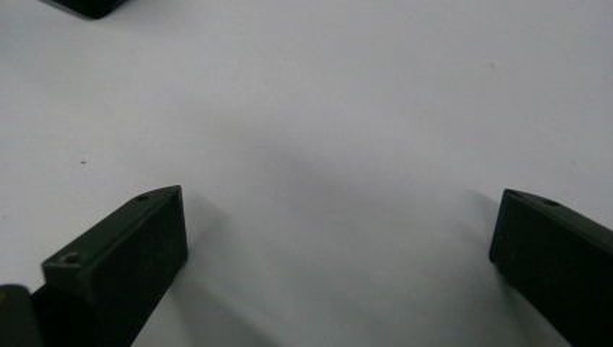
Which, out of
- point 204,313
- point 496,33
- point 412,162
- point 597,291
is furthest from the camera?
point 496,33

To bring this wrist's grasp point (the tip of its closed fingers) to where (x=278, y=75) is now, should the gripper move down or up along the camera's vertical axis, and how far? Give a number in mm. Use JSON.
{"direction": "up", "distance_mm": 46}

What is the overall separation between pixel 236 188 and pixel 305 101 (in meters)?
0.044

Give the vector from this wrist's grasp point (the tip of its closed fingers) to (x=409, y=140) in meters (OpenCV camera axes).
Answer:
(0.029, -0.018, 0.002)

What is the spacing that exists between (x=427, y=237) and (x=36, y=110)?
0.151 metres

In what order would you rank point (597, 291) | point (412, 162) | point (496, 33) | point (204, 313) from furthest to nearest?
1. point (496, 33)
2. point (412, 162)
3. point (204, 313)
4. point (597, 291)

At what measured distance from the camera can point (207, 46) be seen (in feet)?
0.448

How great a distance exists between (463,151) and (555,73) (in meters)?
0.060

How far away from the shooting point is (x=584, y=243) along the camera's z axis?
6.0 cm

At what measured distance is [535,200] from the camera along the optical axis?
7.5cm

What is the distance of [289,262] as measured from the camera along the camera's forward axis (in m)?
0.095

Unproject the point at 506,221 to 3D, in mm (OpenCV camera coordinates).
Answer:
(50, 12, 79)

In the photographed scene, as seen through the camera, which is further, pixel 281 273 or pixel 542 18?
pixel 542 18

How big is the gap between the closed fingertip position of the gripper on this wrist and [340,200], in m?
0.009

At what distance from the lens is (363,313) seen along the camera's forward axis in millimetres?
89

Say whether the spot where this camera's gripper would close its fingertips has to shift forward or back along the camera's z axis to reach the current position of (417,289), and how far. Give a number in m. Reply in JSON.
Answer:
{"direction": "back", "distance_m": 0.021}

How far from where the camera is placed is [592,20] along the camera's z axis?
14.3cm

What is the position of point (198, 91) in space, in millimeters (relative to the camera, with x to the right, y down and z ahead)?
(-43, -32, 125)

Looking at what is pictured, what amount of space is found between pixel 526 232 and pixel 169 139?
113 mm

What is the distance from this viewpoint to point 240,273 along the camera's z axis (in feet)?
0.308

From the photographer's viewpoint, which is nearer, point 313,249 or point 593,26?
point 313,249

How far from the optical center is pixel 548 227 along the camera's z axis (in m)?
0.067

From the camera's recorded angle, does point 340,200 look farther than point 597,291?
Yes

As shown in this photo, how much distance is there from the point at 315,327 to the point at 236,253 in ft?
0.104

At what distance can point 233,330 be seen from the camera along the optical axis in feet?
0.287

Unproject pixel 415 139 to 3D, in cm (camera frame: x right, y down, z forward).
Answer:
(4.0, -1.2, 11.5)

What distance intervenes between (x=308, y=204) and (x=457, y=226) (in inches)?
1.90
